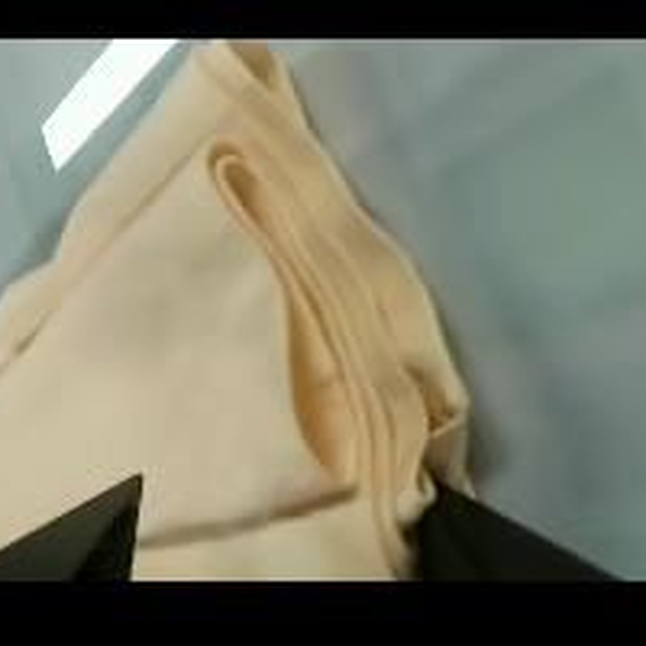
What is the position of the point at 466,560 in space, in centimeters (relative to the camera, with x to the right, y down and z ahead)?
(3.0, 5.0, 15.6)

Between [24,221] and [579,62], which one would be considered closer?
[579,62]

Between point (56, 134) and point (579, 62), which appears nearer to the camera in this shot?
point (579, 62)

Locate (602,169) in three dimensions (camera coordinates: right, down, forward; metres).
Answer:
(0.052, -0.029, 0.144)

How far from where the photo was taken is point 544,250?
6.03 inches

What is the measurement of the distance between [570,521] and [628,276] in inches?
2.08

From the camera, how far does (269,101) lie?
18.3 centimetres

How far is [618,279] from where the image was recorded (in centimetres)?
14.5

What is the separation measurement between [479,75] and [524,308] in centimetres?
4.9

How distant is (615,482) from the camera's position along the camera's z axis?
0.15 metres

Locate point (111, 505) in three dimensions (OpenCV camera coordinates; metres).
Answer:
(-0.048, 0.042, 0.165)

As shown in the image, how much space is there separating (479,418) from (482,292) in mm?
29

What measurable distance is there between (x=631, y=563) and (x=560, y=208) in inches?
2.87

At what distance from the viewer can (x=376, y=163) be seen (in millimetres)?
175

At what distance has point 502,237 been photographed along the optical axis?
15.8 centimetres

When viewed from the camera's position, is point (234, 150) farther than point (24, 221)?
No

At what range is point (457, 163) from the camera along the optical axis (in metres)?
0.16

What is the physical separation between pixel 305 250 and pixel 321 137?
30mm

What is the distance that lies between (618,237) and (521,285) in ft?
0.07

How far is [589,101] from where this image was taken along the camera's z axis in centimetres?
14.5

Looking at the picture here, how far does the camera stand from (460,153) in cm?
16.2
